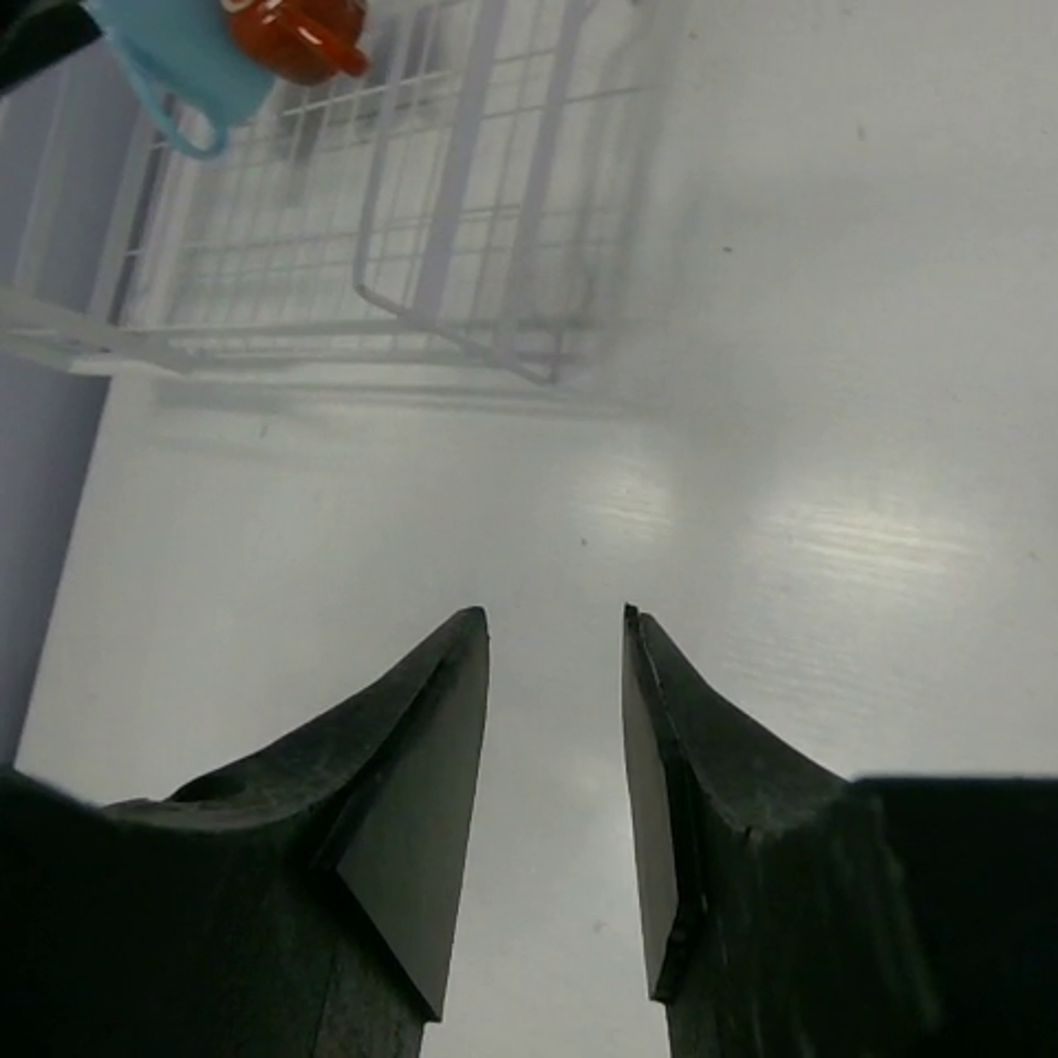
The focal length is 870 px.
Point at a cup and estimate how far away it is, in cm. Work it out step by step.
Pixel: (296, 38)
Edges: (236, 42), (355, 42)
Size in the image = 355 - 236 = 119 px
Actual size ≈ 7.3 cm
Depth = focal length · actual size / size in the image = 870 · 7.3 / 119 = 53.4 cm
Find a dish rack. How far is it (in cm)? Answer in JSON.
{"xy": [411, 221], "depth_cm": 54.5}
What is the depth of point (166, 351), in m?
0.53
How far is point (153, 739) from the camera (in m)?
0.60
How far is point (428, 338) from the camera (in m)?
0.52
